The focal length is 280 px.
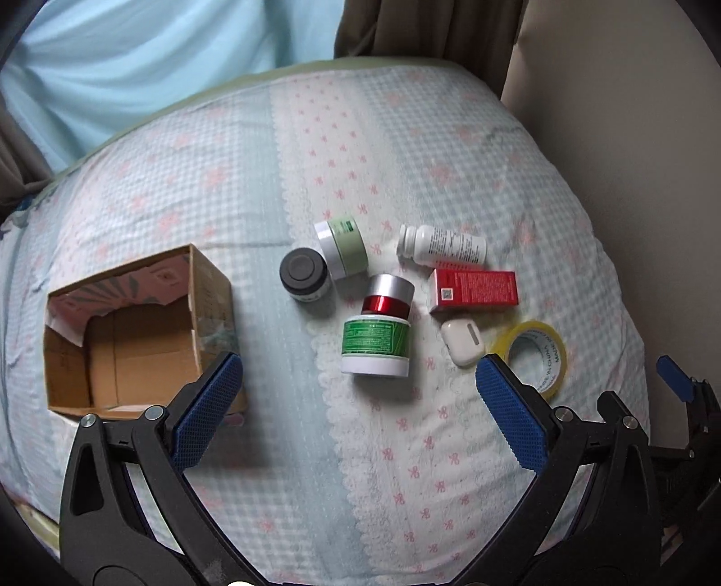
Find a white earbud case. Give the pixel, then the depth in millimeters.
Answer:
(461, 342), 292 millimeters

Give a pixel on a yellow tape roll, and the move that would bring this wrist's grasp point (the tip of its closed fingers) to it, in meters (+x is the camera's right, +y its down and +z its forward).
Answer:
(531,356), offset (0.213, 0.067, 0.163)

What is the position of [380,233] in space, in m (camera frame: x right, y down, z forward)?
(0.024, -0.055, 0.354)

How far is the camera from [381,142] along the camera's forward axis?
41.1 cm

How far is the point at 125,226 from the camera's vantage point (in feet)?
1.161

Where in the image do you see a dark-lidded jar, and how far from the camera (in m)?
(303,274), 0.290 m

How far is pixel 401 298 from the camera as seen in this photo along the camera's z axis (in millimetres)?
283

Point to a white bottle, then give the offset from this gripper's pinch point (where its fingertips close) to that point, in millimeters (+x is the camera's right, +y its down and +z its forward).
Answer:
(444, 245), offset (93, -69, 172)

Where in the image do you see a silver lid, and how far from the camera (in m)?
(388, 290), 0.284 m

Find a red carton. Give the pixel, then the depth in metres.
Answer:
(473, 292), 0.288 metres

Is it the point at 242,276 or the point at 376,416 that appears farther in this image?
the point at 242,276

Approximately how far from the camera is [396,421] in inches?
10.71

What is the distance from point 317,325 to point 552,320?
12.10 inches

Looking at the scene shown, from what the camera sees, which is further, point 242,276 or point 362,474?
point 242,276

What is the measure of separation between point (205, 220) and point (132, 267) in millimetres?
148

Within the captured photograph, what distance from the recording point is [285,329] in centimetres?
31.1

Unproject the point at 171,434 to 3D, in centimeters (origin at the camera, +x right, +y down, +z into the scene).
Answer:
(-6.0, 5.0, 6.1)

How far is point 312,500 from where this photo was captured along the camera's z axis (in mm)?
232

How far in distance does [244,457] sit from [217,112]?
0.608m

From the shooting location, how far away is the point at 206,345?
0.217 metres

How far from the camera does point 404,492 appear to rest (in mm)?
237

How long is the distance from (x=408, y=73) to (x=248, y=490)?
2.549 ft

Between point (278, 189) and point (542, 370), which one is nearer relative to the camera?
point (542, 370)
